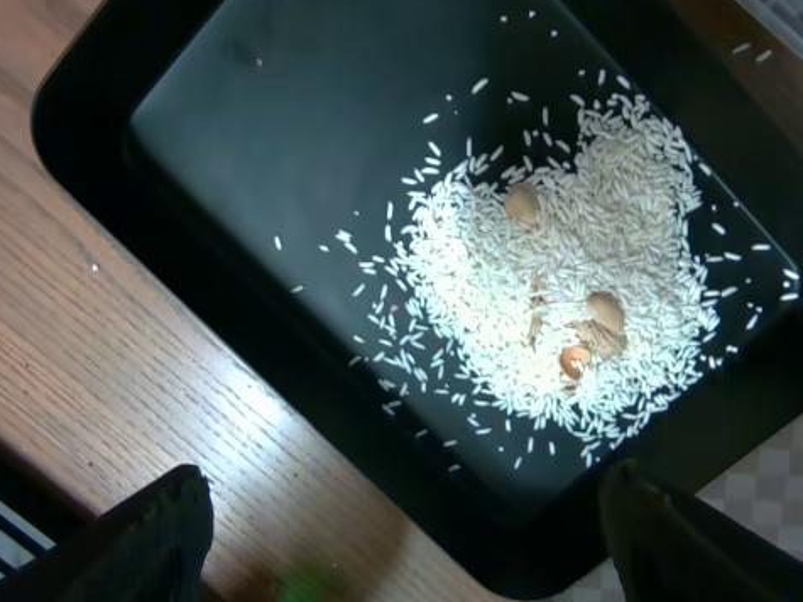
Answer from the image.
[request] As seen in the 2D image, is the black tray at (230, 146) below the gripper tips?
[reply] no
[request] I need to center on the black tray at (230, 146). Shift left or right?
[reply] left
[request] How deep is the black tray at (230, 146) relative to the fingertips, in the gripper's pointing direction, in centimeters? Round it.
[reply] 16 cm
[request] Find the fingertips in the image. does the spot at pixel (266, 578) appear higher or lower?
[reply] lower
